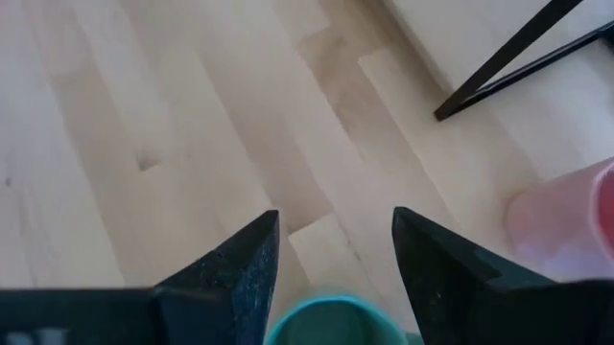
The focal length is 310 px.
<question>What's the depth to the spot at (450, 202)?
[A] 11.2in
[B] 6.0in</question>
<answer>A</answer>
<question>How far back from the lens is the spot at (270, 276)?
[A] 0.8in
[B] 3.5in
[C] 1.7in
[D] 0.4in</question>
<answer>B</answer>
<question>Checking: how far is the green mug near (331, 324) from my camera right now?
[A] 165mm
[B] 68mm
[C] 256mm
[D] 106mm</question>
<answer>C</answer>
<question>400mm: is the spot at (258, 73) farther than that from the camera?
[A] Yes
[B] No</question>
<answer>B</answer>
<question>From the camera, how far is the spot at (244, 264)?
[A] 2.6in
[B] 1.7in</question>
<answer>A</answer>
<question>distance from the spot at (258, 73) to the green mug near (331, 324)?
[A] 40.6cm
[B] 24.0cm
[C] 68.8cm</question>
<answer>B</answer>
